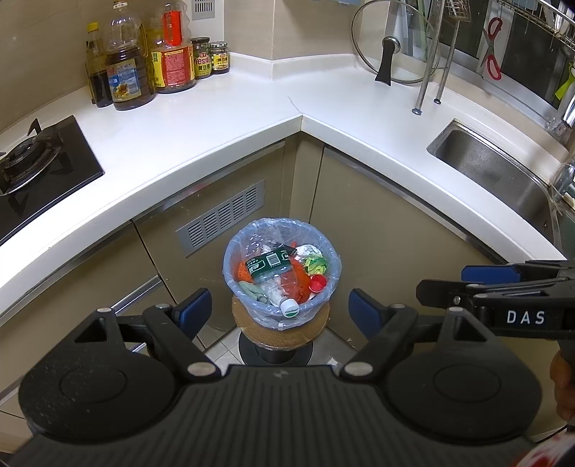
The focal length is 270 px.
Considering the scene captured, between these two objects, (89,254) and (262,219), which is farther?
(262,219)

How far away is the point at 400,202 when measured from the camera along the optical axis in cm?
46.9

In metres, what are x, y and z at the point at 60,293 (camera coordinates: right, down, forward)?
(-0.350, 0.105, 0.309)

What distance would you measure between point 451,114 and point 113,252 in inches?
37.95

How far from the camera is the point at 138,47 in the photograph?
45.3cm

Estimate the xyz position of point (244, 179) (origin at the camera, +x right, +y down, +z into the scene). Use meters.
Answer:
(-0.073, -0.098, 0.531)

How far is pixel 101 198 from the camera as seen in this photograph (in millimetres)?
327

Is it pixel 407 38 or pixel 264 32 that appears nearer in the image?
pixel 264 32

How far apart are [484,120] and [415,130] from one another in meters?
0.430

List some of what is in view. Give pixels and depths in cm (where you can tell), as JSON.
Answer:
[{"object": "steel sink", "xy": [496, 169], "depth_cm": 60.8}, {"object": "red cap", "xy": [318, 284], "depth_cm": 54.6}, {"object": "blue plastic bag", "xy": [264, 316], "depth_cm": 51.3}, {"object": "white L-shaped counter", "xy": [223, 119], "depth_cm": 48.8}, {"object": "vent grille", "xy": [221, 217], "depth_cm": 54.7}, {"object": "glass pot lid", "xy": [392, 43]}]

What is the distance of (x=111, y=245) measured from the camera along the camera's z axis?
1.179ft

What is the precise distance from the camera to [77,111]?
56.1 cm

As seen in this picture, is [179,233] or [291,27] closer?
[179,233]

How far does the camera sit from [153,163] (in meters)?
0.383

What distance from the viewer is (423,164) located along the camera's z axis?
0.423m

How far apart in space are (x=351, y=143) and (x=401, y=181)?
4.62 inches

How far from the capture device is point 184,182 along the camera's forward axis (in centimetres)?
39.0

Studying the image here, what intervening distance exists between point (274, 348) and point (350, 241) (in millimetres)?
323
